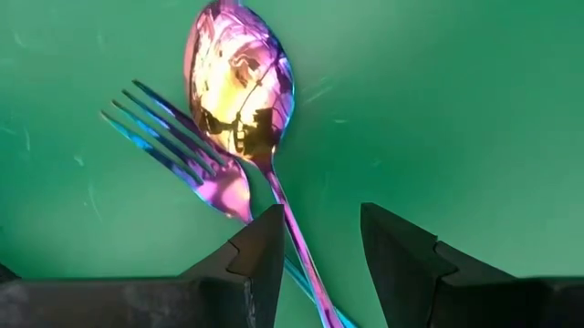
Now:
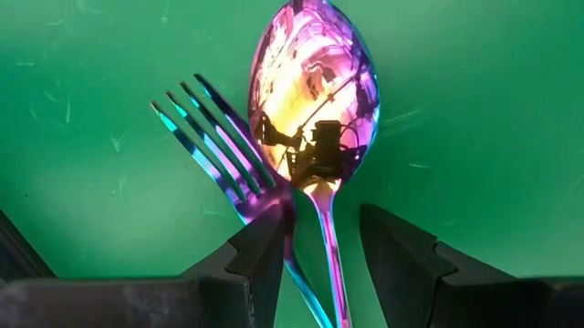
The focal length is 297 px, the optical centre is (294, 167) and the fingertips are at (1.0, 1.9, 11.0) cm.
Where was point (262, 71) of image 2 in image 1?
[195, 73]
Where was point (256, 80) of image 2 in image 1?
[193, 83]
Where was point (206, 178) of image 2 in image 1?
[167, 172]
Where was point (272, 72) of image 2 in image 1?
[204, 72]
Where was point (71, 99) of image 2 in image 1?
[28, 128]
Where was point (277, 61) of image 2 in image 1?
[207, 61]
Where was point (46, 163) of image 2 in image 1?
[16, 193]
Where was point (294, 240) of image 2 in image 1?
[251, 205]
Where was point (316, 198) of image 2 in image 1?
[256, 162]
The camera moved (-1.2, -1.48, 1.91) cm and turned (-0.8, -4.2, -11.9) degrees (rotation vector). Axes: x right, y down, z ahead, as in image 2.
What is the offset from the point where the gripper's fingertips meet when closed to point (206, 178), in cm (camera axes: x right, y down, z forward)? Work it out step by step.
Match in image 1: (167, 172)
Lens distortion: small
Corrected for the turn = (167, 172) rotated by (0.8, 4.2, 11.9) degrees = (194, 144)
Disparity in y = 144 - 178 = -34 px
Pixels from centre = 144 - 167 = -23 px
Depth = (focal length * move down - pixels from centre * move ahead) / disparity = (297 * (-1.48) - (-23) * 1.91) / (-34) = (-439.56 - (-43.93)) / (-34) = -395.63 / (-34) = 11.6 cm
Right of the camera = (x - centre x) * depth / focal length = (206 - 294) * 11.6 / 297 = -3.4 cm
Down from the camera = (y - centre y) * depth / focal length = (178 - 167) * 11.6 / 297 = 0.4 cm
Offset = (right, down, depth) - fingertips = (-3.4, 0.4, 11.6) - (1.0, 1.9, 11.0) = (-4.4, -1.5, 0.6) cm
Between the fingers? maybe
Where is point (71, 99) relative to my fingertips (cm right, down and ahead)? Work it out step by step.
Match in image 1: (28, 128)
Lens distortion: small
Corrected for the turn = (28, 128) rotated by (0.8, 4.2, 11.9) degrees = (77, 77)
Disparity in y = 77 - 99 = -22 px
Pixels from centre = 77 - 167 = -90 px
Depth = (focal length * move down - pixels from centre * move ahead) / disparity = (297 * (-1.48) - (-90) * 1.91) / (-22) = (-439.56 - (-171.9)) / (-22) = -267.66 / (-22) = 12.2 cm
Right of the camera = (x - centre x) * depth / focal length = (71 - 294) * 12.2 / 297 = -9.2 cm
Down from the camera = (y - centre y) * depth / focal length = (99 - 167) * 12.2 / 297 = -2.8 cm
Offset = (right, down, depth) - fingertips = (-9.2, -2.8, 12.2) - (1.0, 1.9, 11.0) = (-10.2, -4.7, 1.2) cm
Between the fingers? no
